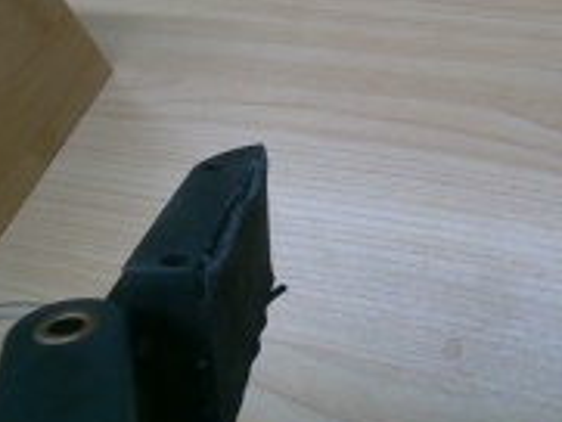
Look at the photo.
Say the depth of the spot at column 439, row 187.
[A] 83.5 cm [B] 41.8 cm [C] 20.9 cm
C
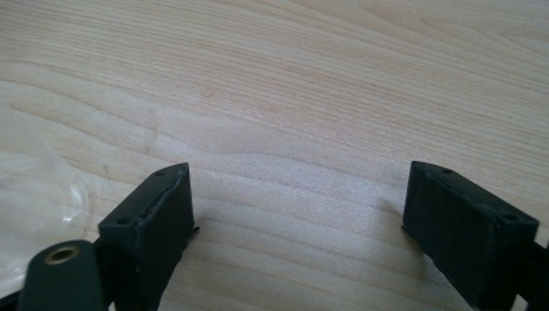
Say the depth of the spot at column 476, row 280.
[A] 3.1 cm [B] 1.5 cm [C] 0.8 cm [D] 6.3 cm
D
